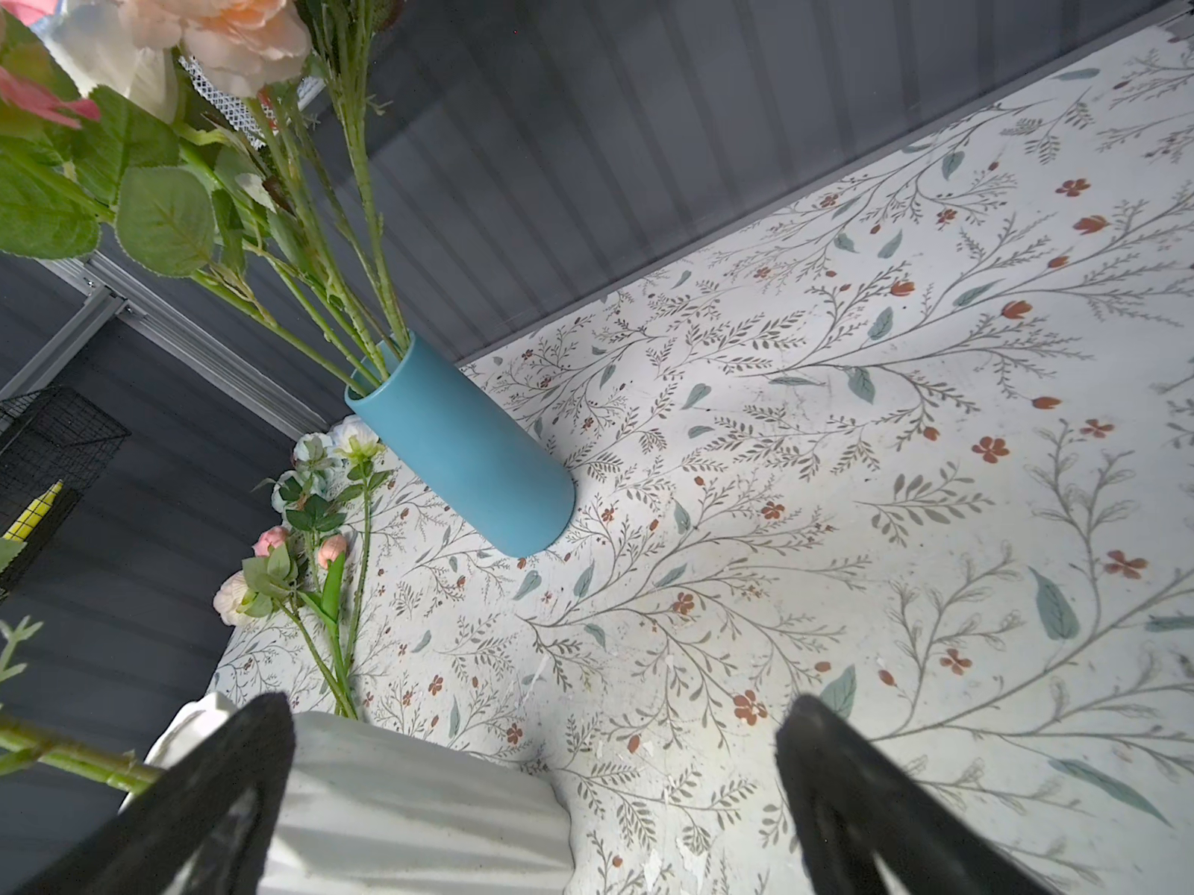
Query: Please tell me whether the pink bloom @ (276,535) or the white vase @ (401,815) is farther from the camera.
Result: the pink bloom
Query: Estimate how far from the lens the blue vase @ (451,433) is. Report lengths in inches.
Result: 14.9 in
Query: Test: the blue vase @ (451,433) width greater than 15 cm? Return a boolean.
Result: false
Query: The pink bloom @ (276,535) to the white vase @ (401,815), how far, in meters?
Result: 0.599 m
